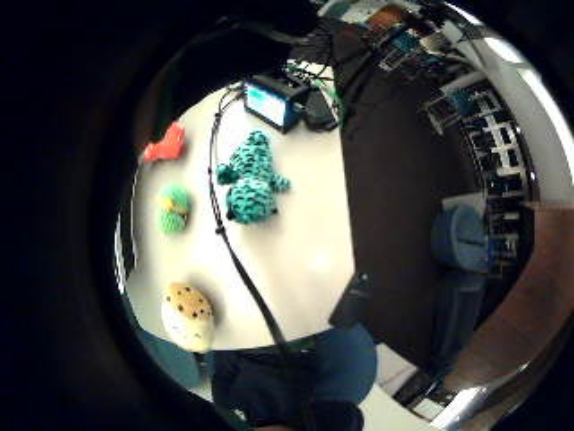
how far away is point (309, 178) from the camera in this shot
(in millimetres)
256 mm
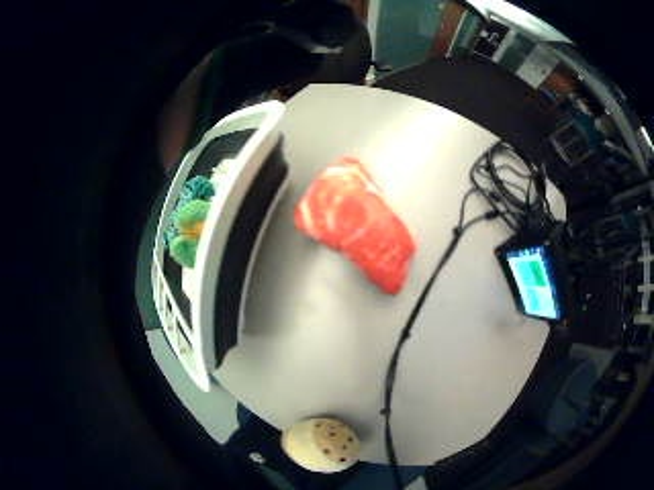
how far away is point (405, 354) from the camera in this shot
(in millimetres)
177 mm
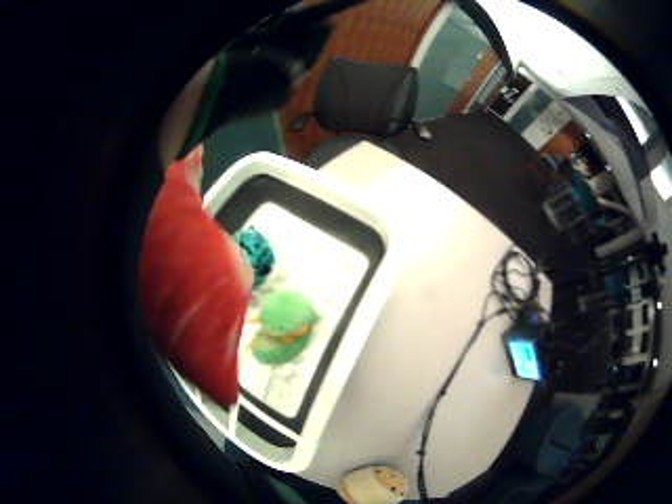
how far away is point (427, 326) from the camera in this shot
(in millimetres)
273 mm
